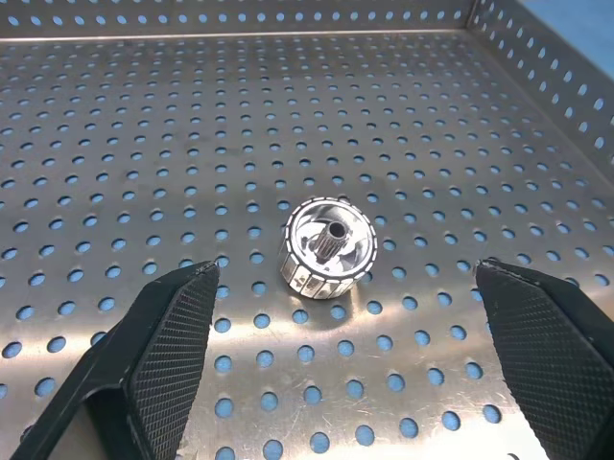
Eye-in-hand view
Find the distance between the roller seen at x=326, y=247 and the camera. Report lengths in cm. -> Approximately 20.1 cm.
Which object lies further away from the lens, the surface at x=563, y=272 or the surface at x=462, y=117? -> The surface at x=462, y=117.
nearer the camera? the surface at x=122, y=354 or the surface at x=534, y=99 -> The surface at x=122, y=354.
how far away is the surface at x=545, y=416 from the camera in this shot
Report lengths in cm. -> Approximately 7.3 cm.
